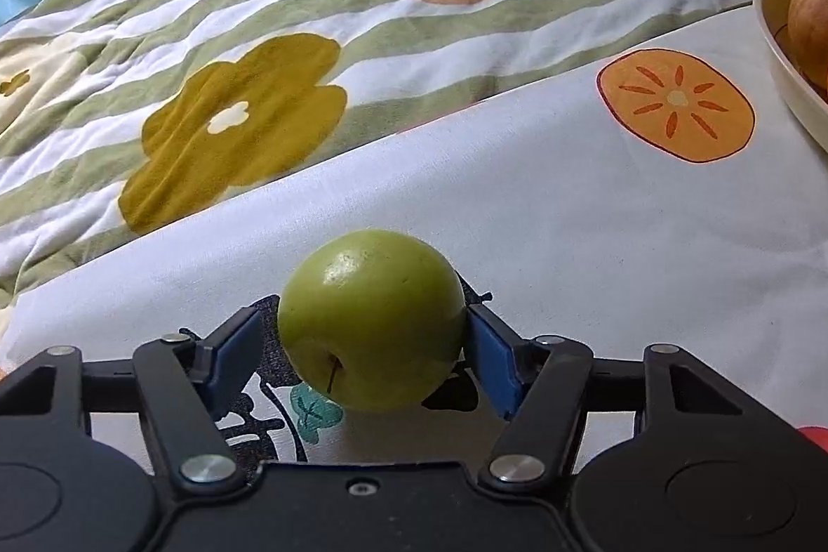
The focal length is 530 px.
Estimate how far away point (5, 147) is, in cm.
62.9
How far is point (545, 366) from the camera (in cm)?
9.1
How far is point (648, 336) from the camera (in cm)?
15.8
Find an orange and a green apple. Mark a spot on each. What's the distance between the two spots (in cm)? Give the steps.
Orange: at (673, 100), depth ≈ 22.3 cm
Green apple: at (373, 309), depth ≈ 12.6 cm
Offset across the image ≈ 16.9 cm
Depth offset = 22.3 - 12.6 = 9.7 cm
Total distance = √(offset across the image² + depth offset²) = √(16.9² + 9.7²) = 19.5 cm
